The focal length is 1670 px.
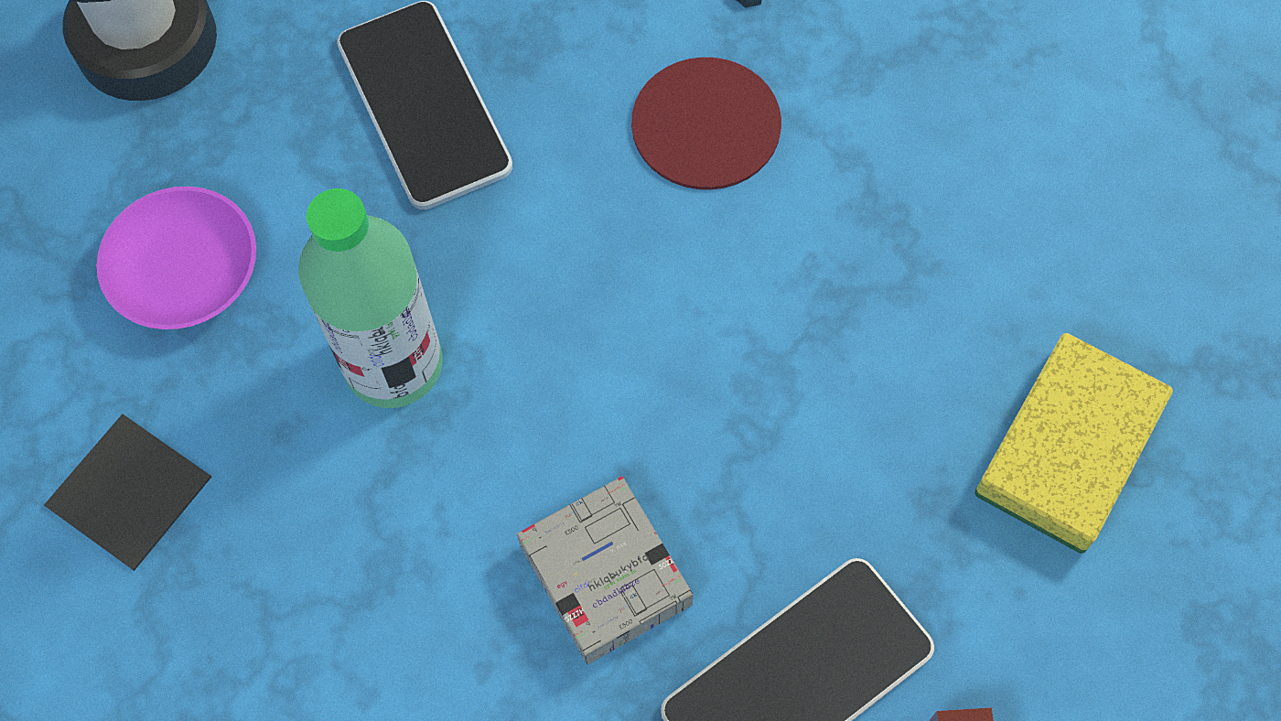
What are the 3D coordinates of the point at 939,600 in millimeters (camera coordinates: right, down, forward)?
(175, 140, 973)

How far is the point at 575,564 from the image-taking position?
0.956 metres

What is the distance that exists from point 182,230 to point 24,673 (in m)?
0.292

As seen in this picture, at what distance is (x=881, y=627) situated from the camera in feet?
3.145

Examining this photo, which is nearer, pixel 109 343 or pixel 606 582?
pixel 606 582

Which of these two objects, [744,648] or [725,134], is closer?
[744,648]

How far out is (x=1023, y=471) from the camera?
97.4 cm

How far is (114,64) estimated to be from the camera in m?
1.082

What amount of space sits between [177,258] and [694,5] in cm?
38.3

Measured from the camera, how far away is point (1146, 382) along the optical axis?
3.262 feet

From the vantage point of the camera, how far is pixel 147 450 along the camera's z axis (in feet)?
3.322

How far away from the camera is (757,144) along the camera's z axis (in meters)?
1.088

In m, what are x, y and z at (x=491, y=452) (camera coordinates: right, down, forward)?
(-0.090, 0.056, 1.012)

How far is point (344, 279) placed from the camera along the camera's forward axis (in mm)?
881

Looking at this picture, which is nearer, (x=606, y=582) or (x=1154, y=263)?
(x=606, y=582)

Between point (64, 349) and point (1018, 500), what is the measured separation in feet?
1.941

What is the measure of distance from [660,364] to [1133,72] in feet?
1.244
